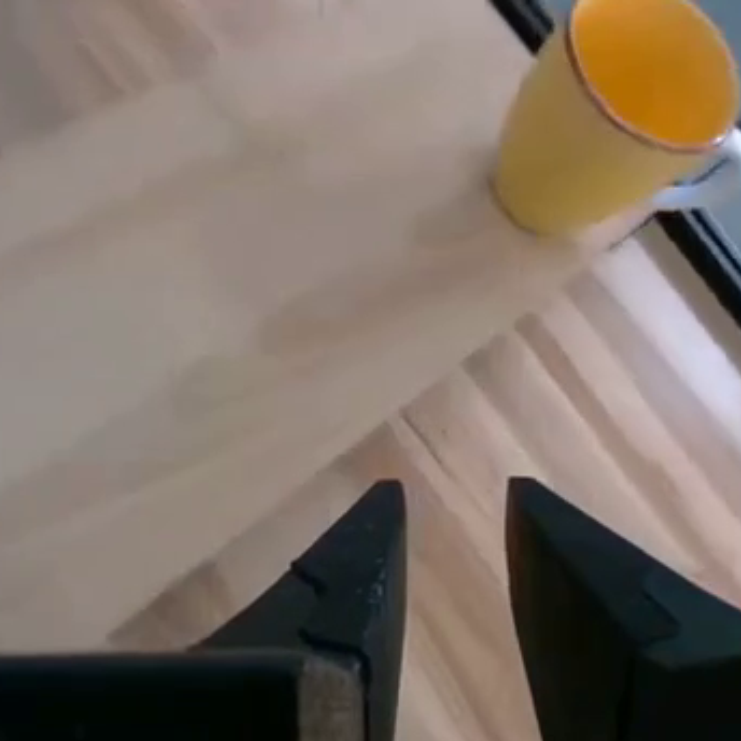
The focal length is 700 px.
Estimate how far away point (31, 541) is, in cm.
27.0
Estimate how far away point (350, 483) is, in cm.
36.1
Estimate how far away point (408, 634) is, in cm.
35.0
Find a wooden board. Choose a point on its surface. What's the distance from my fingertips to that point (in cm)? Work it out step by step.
Where the fingertips would meet: pixel (461, 508), depth ≈ 10.9 cm
Wooden board: pixel (82, 347), depth ≈ 29.5 cm
Ahead = object depth − fingertip depth = 29.5 − 10.9 = 18.6 cm
Right of the fingertips ≈ -14.2 cm
Down from the fingertips ≈ -3.6 cm
Distance = √(ahead² + right² + down²) = √(18.6² + (-14.2)² + (-3.6)²) = 23.7 cm
